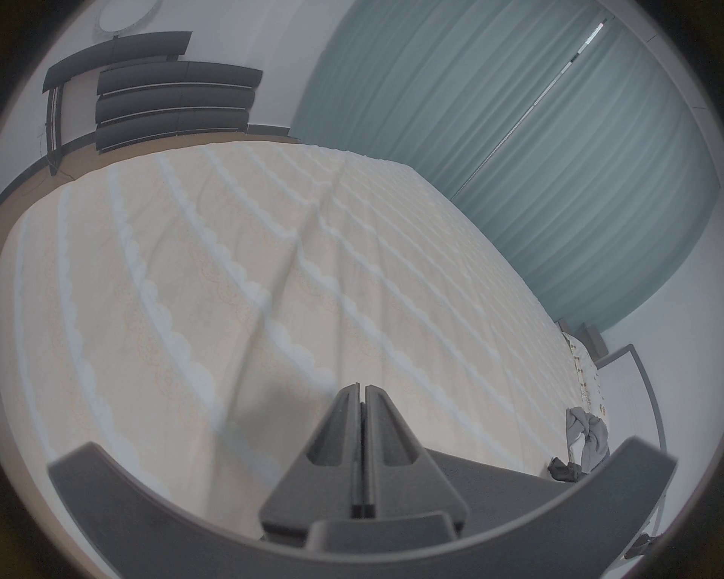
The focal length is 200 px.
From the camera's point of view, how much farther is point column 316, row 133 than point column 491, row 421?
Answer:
Depth difference is 126.6 centimetres.
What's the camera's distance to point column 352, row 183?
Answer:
It's 41.2 centimetres away.
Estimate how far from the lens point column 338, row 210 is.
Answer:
Somewhere near 30.8 centimetres.
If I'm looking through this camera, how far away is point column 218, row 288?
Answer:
The camera is 14.4 centimetres from point column 218, row 288.
